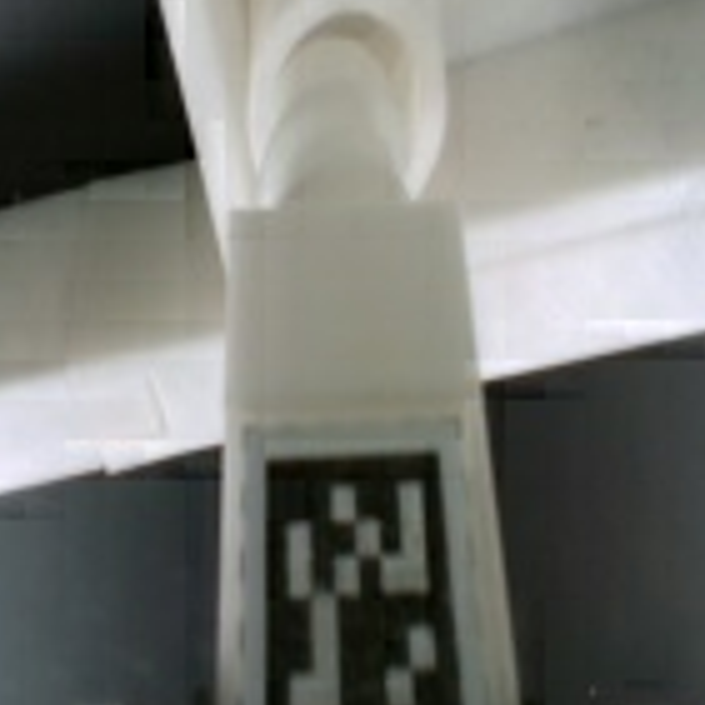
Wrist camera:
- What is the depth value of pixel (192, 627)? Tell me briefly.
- 27.0 centimeters.
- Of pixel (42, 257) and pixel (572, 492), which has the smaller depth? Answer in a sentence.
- Pixel (42, 257) is in front.
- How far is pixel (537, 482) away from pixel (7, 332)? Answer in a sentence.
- I get 15.0 centimeters.
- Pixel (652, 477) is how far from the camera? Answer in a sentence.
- It's about 24.0 centimeters away.
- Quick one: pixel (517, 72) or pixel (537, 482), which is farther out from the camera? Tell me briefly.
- Pixel (537, 482), I'd say.
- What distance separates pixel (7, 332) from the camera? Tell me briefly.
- Estimated at 16.4 centimeters.
